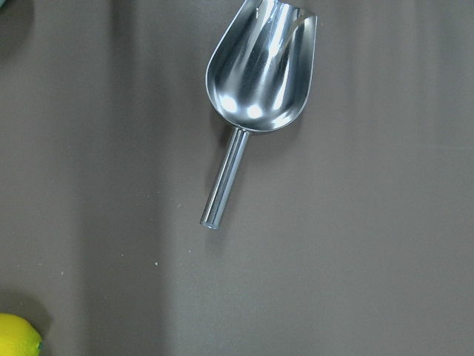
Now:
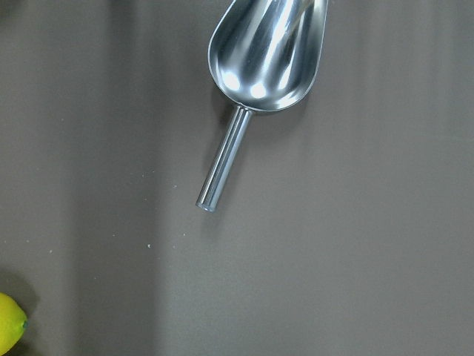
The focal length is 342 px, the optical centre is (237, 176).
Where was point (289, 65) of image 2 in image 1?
[283, 85]
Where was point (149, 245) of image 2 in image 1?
[156, 263]
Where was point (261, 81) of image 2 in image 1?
[256, 102]
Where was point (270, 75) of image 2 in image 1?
[265, 96]
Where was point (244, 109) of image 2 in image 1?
[242, 130]
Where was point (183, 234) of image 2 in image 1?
[188, 251]
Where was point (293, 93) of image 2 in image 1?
[288, 112]
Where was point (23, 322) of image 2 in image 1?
[38, 344]
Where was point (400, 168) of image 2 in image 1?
[395, 178]
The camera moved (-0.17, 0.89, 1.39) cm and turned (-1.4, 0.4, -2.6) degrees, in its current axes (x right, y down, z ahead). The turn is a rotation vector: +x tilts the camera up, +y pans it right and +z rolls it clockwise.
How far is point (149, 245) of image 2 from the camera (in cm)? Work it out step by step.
Same point in image 1: (156, 263)
Lens distortion: small
Without the rotation = (156, 263) rotated by (1.4, -0.4, 2.6) degrees = (150, 251)
Shift in y = 251 - 245 = 6 px, too small to triangulate
Depth ≈ 34.7 cm
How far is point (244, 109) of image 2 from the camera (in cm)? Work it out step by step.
Same point in image 1: (242, 130)
Lens distortion: small
Without the rotation = (242, 130) rotated by (1.4, -0.4, 2.6) degrees = (242, 122)
Shift in y = 122 - 109 = 13 px
Pixels from centre = 122 - 176 = -54 px
Depth = (focal length * move down - pixels from centre * move ahead) / shift = (342 * 0.89 - (-54) * 1.39) / 13 = (304.38 - (-75.06)) / 13 = 379.44 / 13 = 29.2 cm
